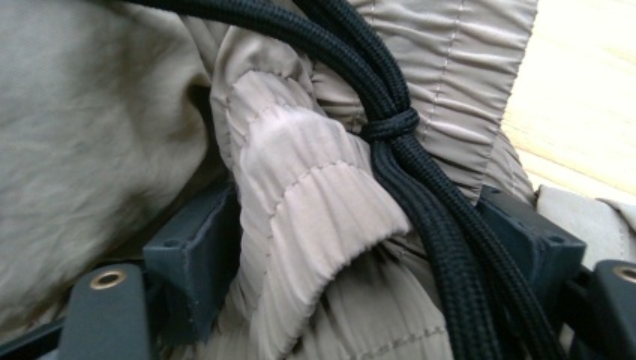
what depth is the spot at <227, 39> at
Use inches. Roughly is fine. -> Approximately 3 in.
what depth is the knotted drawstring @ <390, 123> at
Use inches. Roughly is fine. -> Approximately 3 in.
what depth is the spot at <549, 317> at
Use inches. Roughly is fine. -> Approximately 3 in.
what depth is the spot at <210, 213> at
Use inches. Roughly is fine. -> Approximately 3 in.
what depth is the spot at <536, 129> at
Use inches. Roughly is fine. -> Approximately 6 in.
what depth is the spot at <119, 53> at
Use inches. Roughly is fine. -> Approximately 3 in.
